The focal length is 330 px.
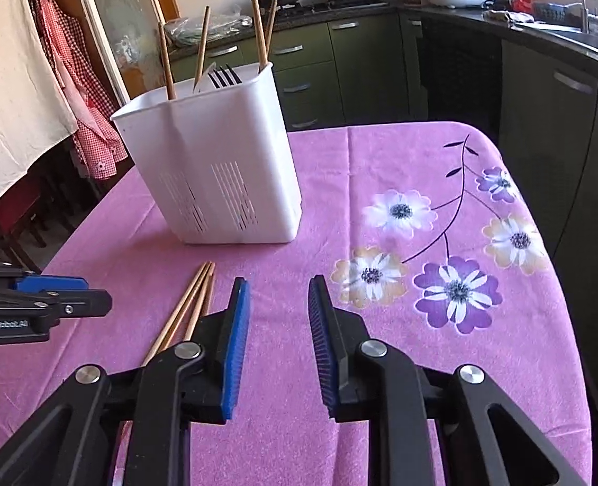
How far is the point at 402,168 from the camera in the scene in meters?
0.364

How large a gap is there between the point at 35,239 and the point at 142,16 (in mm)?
1770

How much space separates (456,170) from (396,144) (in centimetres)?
9.7

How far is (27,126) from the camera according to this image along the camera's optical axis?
2.762ft

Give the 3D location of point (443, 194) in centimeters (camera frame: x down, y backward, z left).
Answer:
(-4.8, -31.7, -15.3)

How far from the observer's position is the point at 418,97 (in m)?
1.552

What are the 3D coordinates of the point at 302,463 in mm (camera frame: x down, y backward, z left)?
(136, -167, -5)

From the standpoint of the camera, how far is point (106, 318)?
279mm

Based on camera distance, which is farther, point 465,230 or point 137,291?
point 137,291

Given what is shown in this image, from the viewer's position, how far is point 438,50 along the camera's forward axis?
3.629 feet

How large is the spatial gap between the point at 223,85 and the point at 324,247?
172mm

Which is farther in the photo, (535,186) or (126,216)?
(535,186)

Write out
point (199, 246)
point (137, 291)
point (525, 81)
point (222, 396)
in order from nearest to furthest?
point (222, 396) < point (137, 291) < point (199, 246) < point (525, 81)

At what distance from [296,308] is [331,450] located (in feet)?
0.382

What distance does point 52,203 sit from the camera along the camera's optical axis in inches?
59.77

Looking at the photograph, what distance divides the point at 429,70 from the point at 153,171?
1.424 metres

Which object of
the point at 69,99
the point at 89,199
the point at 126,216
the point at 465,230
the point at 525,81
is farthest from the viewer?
the point at 89,199

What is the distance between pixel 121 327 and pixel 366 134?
1.292 ft

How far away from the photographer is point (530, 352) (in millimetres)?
178

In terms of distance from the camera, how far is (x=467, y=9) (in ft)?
3.271

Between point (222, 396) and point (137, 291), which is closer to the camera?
point (222, 396)

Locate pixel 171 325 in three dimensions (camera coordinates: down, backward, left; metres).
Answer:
(0.074, -0.261, 0.108)

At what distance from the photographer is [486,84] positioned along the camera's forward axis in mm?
876
